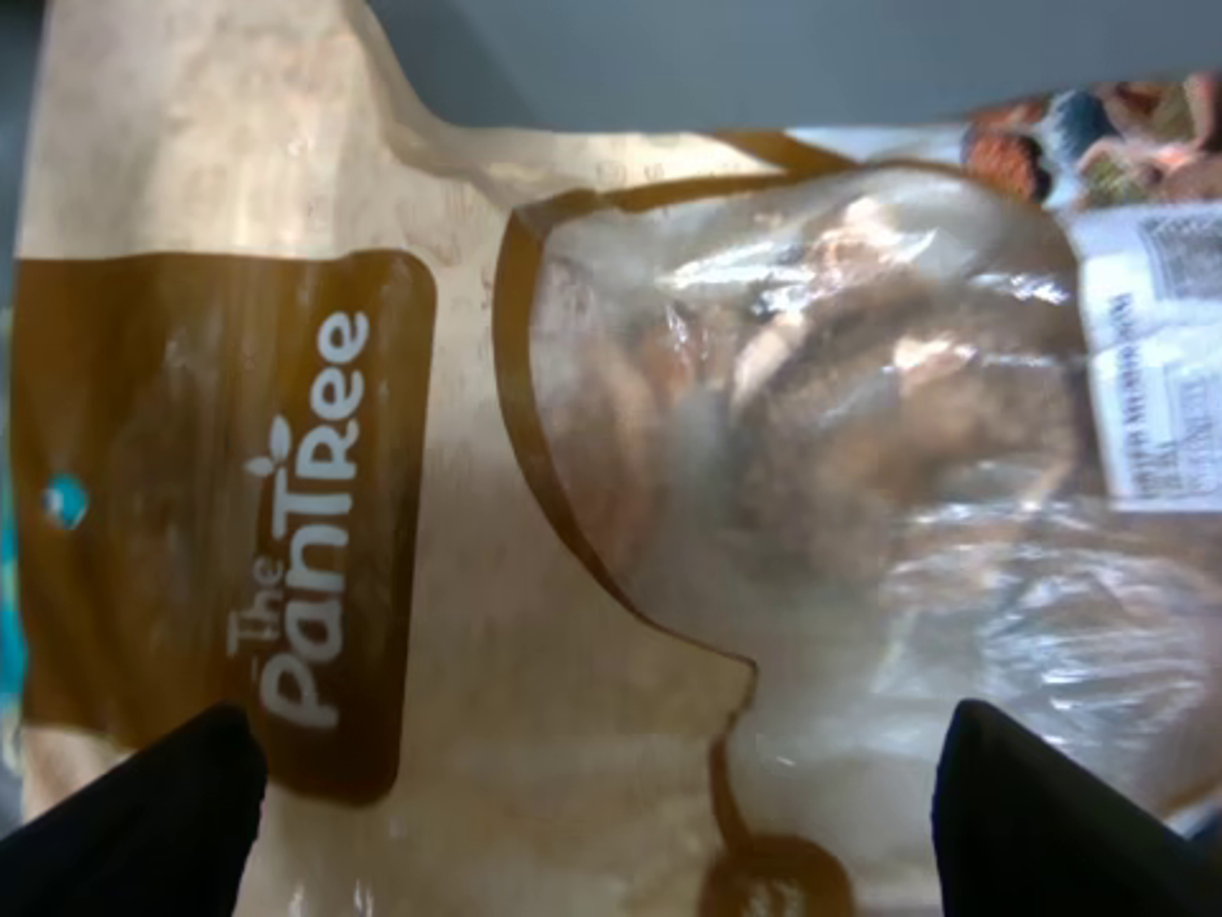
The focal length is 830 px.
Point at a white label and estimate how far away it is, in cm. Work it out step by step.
Pixel: (1190, 266)
Edges: (1183, 204), (1201, 509)
Apparent size = √((1201 − 1183)² + (509 − 204)²) = 306 px
Real size ≈ 4.8 cm
Distance = focal length × real size ÷ apparent size = 830 × 4.8 ÷ 306 = 13.0 cm
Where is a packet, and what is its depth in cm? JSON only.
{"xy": [571, 441], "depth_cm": 11.3}
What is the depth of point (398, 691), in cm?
10.4
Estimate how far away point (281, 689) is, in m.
0.11
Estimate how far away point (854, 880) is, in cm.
11.7
